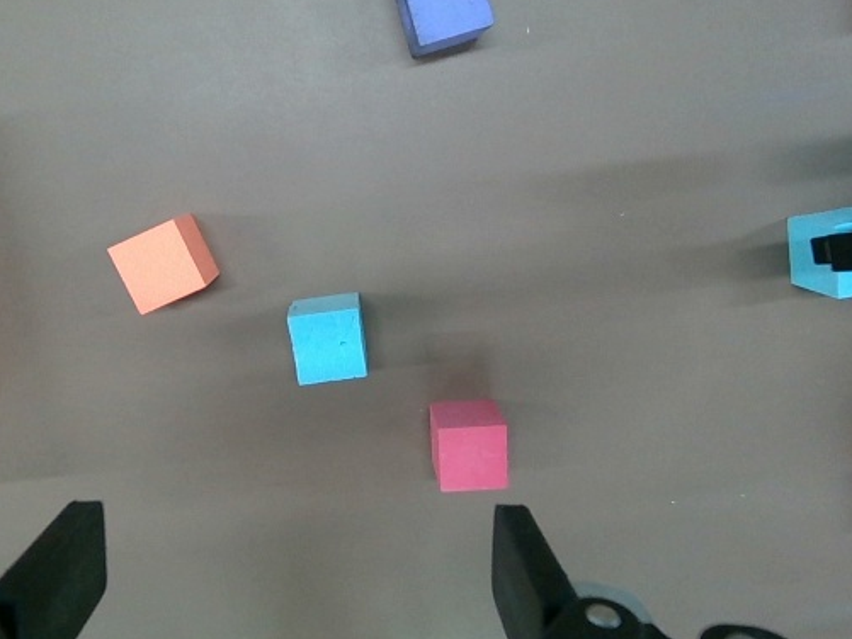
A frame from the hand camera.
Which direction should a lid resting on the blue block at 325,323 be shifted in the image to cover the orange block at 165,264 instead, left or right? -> left
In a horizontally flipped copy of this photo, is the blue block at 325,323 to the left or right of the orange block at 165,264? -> left
